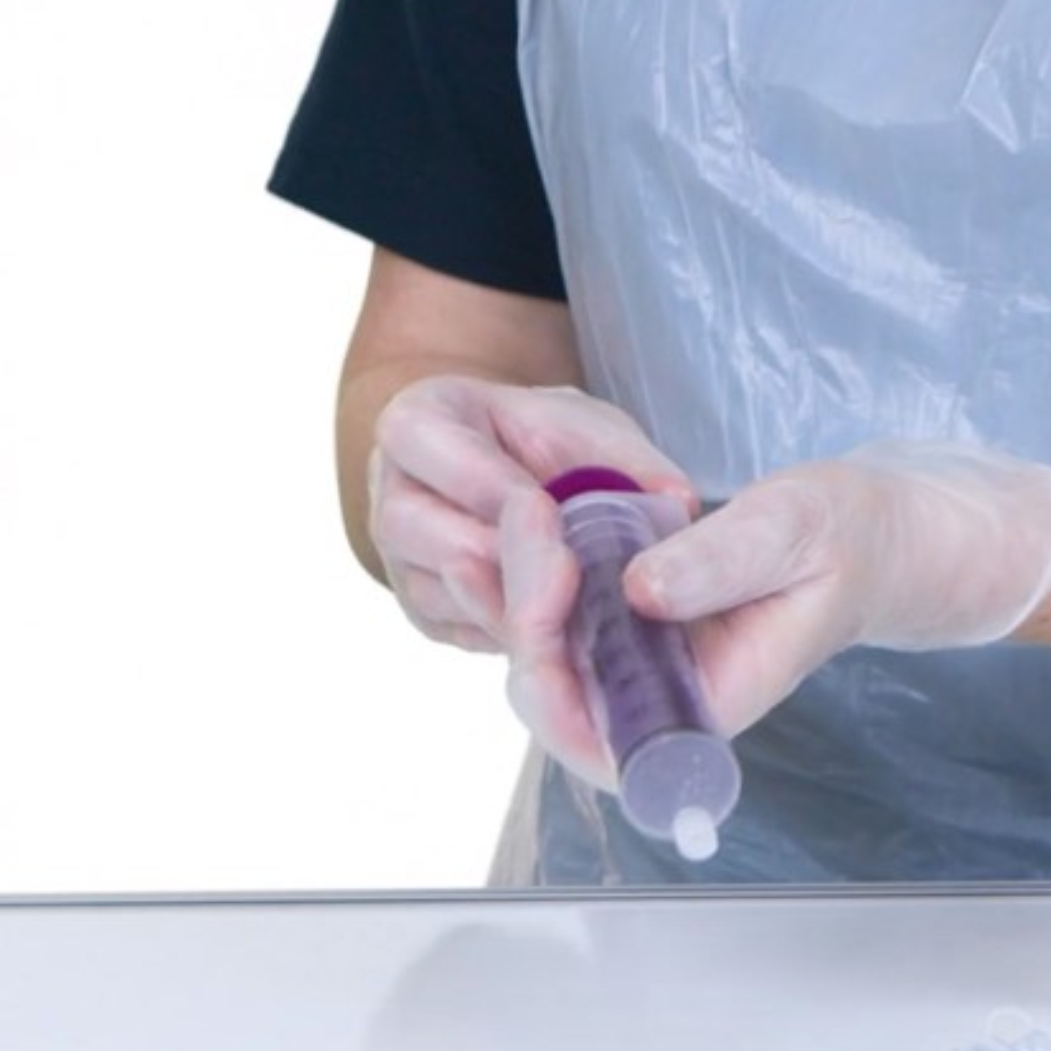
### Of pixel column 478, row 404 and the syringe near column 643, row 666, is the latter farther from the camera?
Nope

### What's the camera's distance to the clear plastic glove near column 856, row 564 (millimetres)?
1298 millimetres

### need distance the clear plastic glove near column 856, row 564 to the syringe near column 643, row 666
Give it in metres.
0.11 metres

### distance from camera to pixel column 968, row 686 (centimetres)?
154 centimetres

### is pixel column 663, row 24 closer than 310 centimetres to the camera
Yep

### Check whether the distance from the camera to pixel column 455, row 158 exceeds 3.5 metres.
Nope

